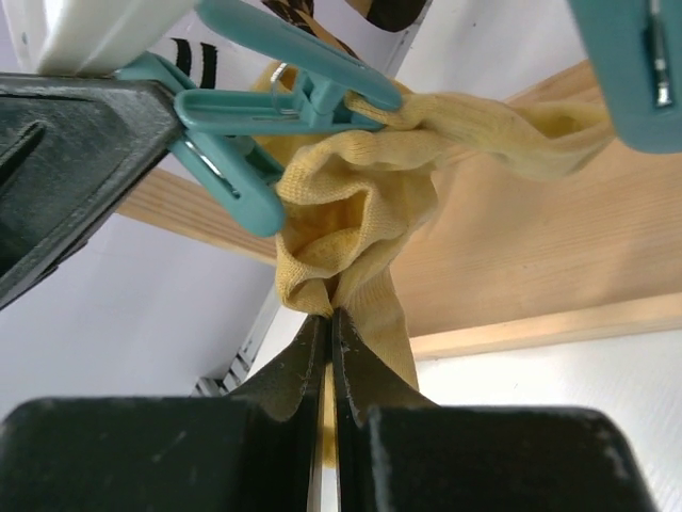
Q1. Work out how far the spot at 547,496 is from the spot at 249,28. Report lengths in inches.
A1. 4 inches

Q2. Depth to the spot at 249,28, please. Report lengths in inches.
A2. 4 inches

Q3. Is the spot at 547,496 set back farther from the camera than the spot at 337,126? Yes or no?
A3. no

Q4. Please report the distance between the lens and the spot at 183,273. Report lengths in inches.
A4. 25 inches

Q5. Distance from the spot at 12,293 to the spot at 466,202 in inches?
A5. 17 inches

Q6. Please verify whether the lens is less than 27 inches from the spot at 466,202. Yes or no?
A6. yes

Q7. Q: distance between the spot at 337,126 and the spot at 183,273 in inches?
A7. 22 inches

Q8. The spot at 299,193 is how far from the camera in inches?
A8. 5 inches

